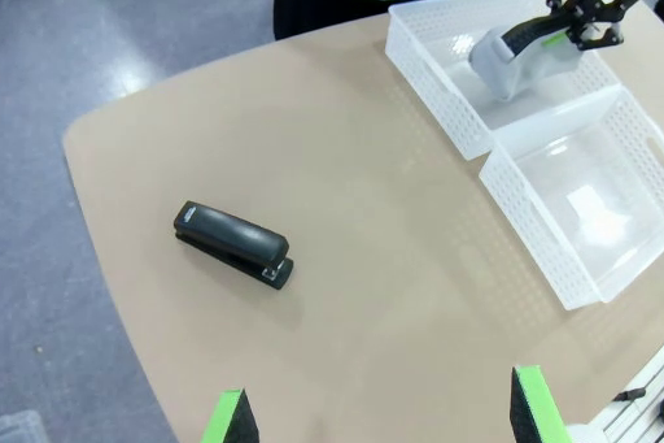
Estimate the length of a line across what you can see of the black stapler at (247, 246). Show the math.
Real span ≈ 12.3 cm
Edges: (179, 212), (292, 269)
Span in the image = √((292 − 179)² + (269 − 212)²) = 127 px
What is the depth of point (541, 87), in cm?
62.6
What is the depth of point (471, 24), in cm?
62.1
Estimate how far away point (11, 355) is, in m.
1.188
